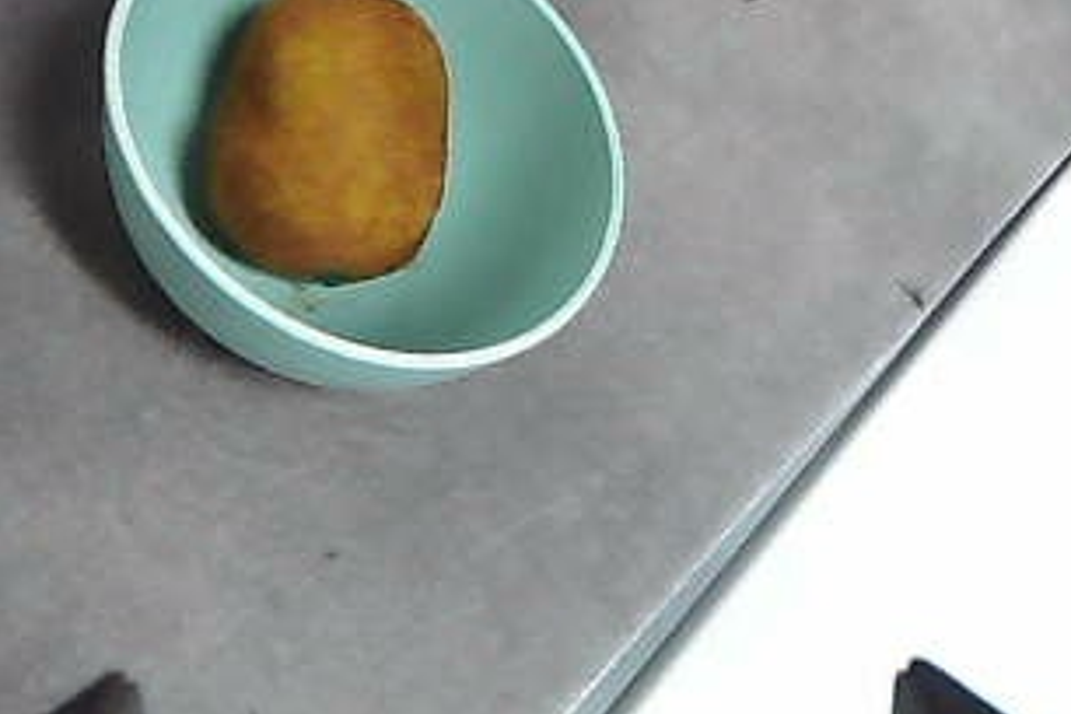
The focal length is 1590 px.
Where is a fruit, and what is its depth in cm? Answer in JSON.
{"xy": [327, 127], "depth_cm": 35.2}
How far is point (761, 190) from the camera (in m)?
0.467
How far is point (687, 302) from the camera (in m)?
0.437
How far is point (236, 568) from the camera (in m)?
0.347
